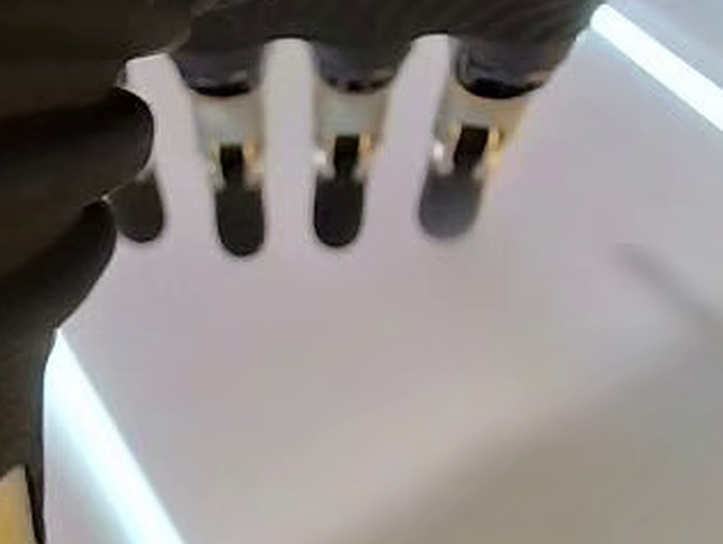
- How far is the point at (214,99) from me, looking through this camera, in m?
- 0.131 m
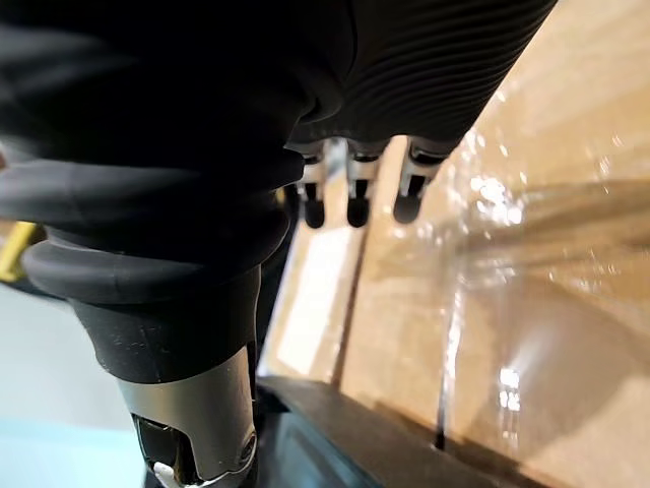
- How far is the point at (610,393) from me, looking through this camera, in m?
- 0.142 m
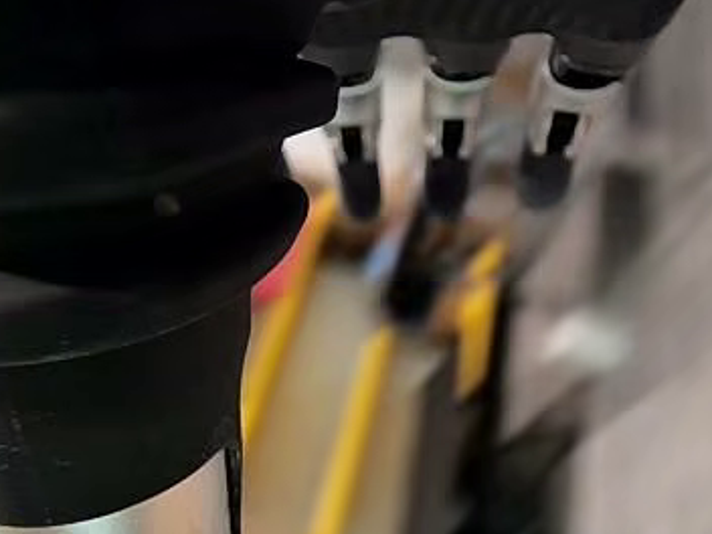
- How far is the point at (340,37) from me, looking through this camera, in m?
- 0.096 m
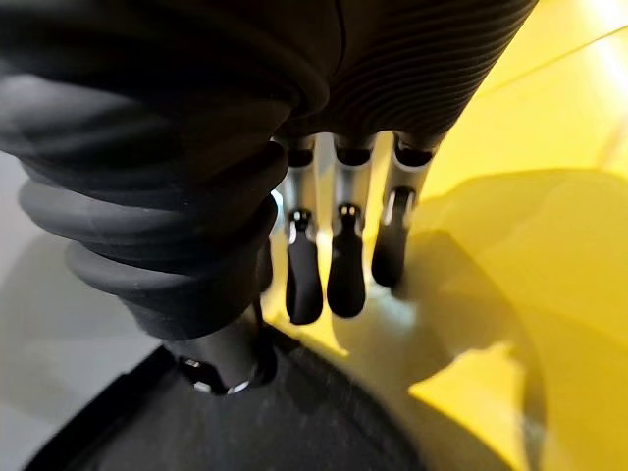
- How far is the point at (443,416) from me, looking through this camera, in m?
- 0.123 m
